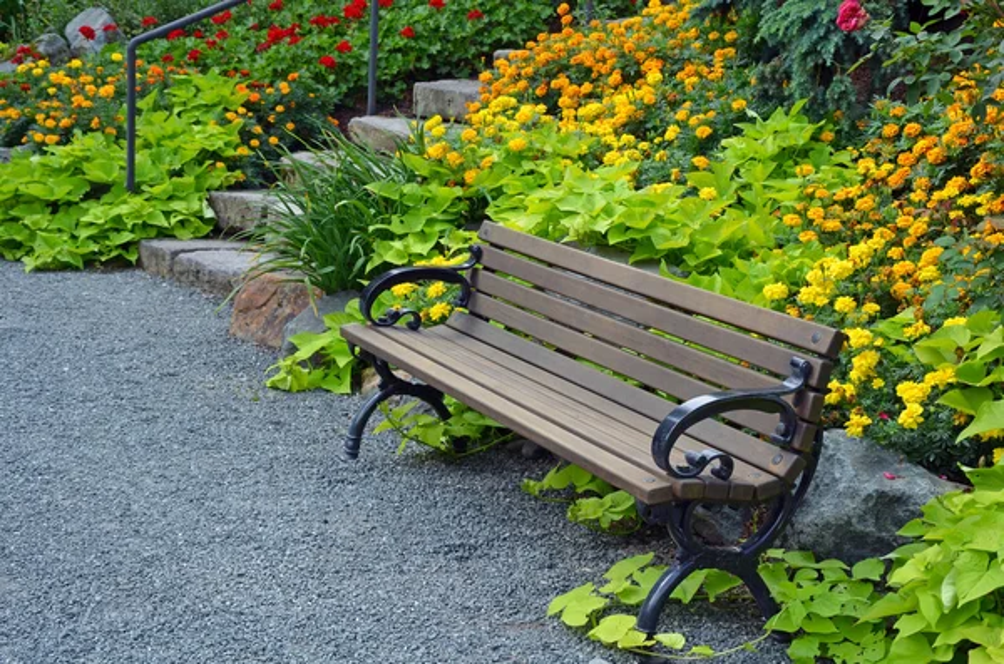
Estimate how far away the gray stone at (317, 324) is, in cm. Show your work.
Opposite edges: (282, 352), (355, 291)
Actual size ≈ 43.0 cm
Size in pixels = sqrt((355 - 282)^2 + (352 - 291)^2) = 95 px
Focal length ≈ 1270 px
Depth = focal length * actual size / size in pixels = 1270 * 43.0 / 95 = 574.8 cm
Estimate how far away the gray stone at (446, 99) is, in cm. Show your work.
Opposite edges: (412, 96), (478, 96)
Actual size ≈ 40.0 cm
Size in pixels = 478 - 412 = 66 px
Depth = focal length * actual size / size in pixels = 1270 * 40.0 / 66 = 769.7 cm
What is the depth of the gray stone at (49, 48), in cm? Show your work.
Opposite edges: (34, 48), (69, 48)
Actual size ≈ 27.7 cm
Size in pixels = 69 - 34 = 35 px
Depth = focal length * actual size / size in pixels = 1270 * 27.7 / 35 = 1005.1 cm
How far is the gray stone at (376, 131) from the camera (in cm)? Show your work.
Opposite edges: (347, 129), (411, 133)
Actual size ≈ 37.4 cm
Size in pixels = sqrt((411 - 347)^2 + (133 - 129)^2) = 64 px
Depth = focal length * actual size / size in pixels = 1270 * 37.4 / 64 = 742.2 cm
